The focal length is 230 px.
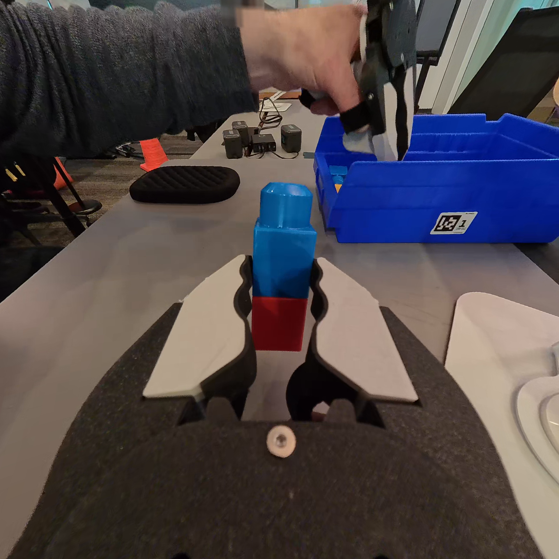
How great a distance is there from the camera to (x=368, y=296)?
0.317 feet

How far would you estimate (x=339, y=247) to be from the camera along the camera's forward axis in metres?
0.297

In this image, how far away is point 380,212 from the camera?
0.866ft

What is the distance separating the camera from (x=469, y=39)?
10.988 feet

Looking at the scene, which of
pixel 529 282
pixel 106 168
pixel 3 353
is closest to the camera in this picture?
pixel 3 353

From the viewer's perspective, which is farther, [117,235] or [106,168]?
[106,168]

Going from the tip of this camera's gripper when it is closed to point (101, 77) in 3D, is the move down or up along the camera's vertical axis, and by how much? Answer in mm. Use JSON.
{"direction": "up", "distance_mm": 196}

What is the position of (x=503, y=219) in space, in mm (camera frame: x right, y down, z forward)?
(256, -68, 268)

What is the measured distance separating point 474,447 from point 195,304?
0.089m

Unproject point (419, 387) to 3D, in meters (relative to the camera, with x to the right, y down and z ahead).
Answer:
(0.038, 0.029, 0.064)

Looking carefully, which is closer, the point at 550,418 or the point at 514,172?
the point at 550,418

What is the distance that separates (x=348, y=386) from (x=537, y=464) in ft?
0.560

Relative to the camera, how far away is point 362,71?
0.715 ft

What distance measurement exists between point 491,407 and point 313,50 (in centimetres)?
33.6

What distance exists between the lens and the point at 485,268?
26.4 centimetres

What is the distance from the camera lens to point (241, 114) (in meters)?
1.141

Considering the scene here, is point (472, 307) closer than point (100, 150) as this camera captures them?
Yes

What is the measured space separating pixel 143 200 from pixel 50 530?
1.434 feet

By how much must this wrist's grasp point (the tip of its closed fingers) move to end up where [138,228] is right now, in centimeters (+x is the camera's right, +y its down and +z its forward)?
(-20.5, -6.3, 19.7)

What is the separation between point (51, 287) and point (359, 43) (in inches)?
16.07

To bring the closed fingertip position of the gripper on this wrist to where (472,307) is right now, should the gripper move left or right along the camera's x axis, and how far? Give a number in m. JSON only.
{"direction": "right", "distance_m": 0.181}

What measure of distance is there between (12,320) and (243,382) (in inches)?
11.33

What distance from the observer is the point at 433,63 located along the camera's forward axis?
4.252 feet

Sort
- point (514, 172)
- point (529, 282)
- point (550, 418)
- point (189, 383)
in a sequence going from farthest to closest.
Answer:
point (529, 282) > point (514, 172) > point (550, 418) > point (189, 383)

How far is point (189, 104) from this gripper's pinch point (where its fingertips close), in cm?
24.4

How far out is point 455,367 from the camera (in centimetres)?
18.1

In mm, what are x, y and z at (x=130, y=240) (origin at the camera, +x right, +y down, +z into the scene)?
(-202, -54, 318)
